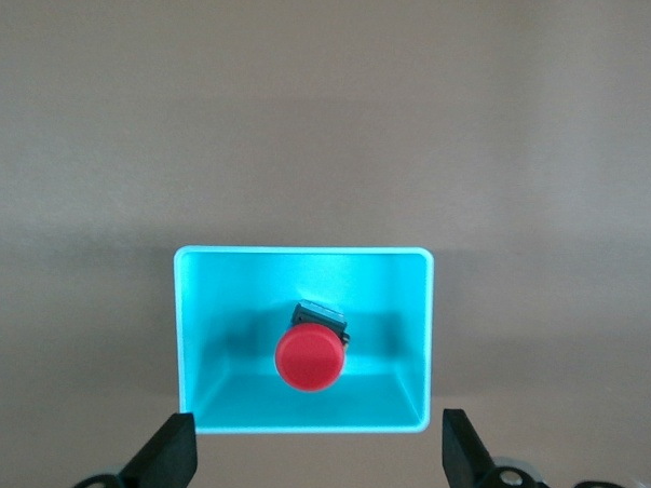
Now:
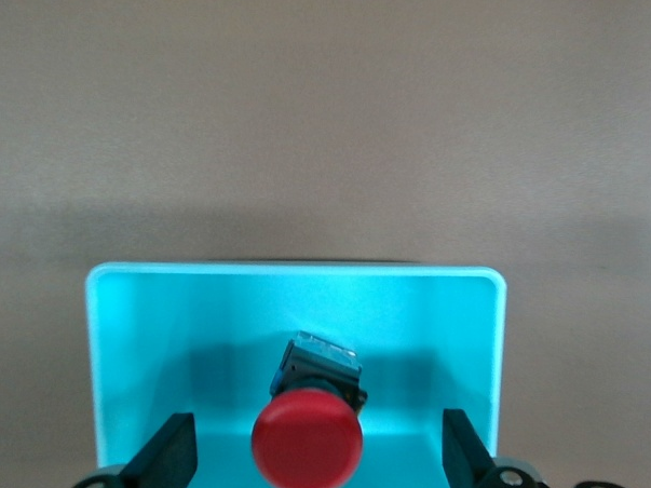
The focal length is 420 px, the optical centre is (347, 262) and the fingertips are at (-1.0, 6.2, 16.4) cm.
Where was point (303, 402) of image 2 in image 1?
[307, 331]
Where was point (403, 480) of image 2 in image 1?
[375, 399]
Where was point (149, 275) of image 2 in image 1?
[208, 255]
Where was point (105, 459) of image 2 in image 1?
[183, 374]
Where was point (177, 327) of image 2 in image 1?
[219, 297]
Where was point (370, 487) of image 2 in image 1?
[353, 402]
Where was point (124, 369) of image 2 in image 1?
[191, 317]
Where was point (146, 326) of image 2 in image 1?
[203, 292]
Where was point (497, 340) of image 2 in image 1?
[427, 298]
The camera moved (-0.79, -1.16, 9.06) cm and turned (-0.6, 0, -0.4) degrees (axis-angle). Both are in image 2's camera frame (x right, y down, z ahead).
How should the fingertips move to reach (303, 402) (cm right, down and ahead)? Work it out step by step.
Same point in image 1: (307, 331)
Lens distortion: small
Corrected for the turn = (307, 331) rotated by (0.6, 0, 0.4) degrees = (307, 326)
Shift in y = 326 − 402 = -76 px
Pixels from centre = 326 − 262 = 64 px
Depth = (focal length × move down − pixels from centre × move ahead) ÷ shift = (420 × (-1.16) − 64 × 9.06) ÷ (-76) = (-487.2 − 579.84) ÷ (-76) = -1067.04 ÷ (-76) = 14.0 cm
Right of the camera = (x − centre x) × depth ÷ focal length = (303 − 347) × 14.0 ÷ 420 = -1.5 cm
Down from the camera = (y − centre y) × depth ÷ focal length = (402 − 262) × 14.0 ÷ 420 = 4.7 cm
From the fingertips = (right, down, depth) − fingertips = (-1.5, 4.7, 14.0) − (-1.0, 6.2, 16.4) = (-0.5, -1.5, -2.4) cm
Between the fingers? maybe
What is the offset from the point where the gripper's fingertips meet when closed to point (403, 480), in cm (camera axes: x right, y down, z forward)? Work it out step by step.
Same point in image 1: (375, 399)
Lens distortion: small
Corrected for the turn = (375, 399) rotated by (0.6, 0, 0.4) degrees = (374, 394)
Shift in y = 394 − 480 = -86 px
Pixels from centre = 394 − 262 = 132 px
Depth = (focal length × move down − pixels from centre × move ahead) ÷ shift = (420 × (-1.16) − 132 × 9.06) ÷ (-86) = (-487.2 − 1195.92) ÷ (-86) = -1683.12 ÷ (-86) = 19.6 cm
Right of the camera = (x − centre x) × depth ÷ focal length = (403 − 347) × 19.6 ÷ 420 = 2.6 cm
Down from the camera = (y − centre y) × depth ÷ focal length = (480 − 262) × 19.6 ÷ 420 = 10.2 cm
From the fingertips = (right, down, depth) − fingertips = (2.6, 10.2, 19.6) − (-1.0, 6.2, 16.4) = (3.6, 4.0, 3.2) cm
Between the fingers? no
